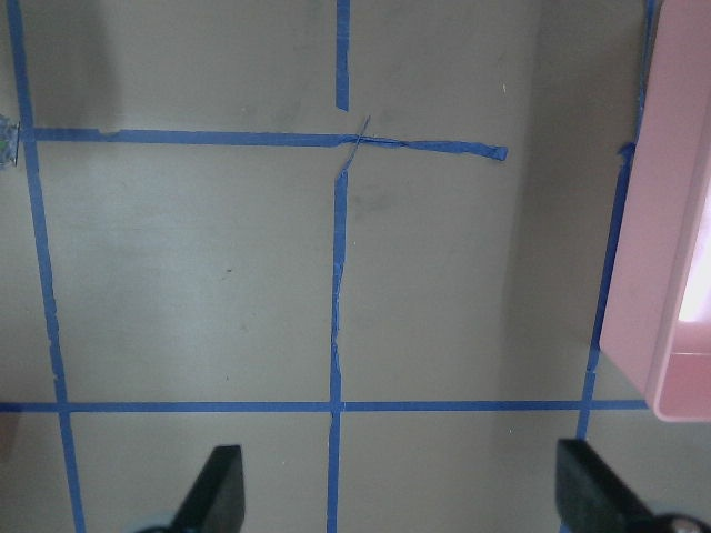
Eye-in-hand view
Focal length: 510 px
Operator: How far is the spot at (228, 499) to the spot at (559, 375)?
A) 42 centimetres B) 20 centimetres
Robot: A)
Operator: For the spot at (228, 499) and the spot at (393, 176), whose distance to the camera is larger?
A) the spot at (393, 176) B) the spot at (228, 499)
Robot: A)
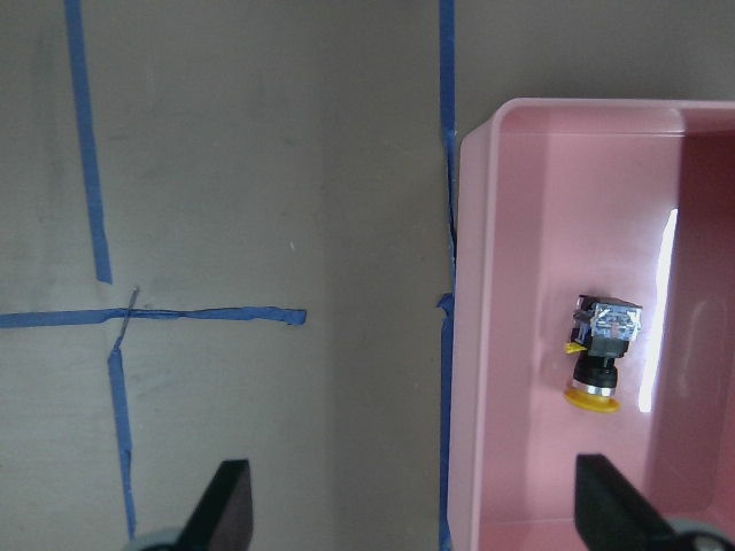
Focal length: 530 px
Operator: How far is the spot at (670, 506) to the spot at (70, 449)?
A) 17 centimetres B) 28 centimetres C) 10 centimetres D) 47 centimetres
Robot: D)
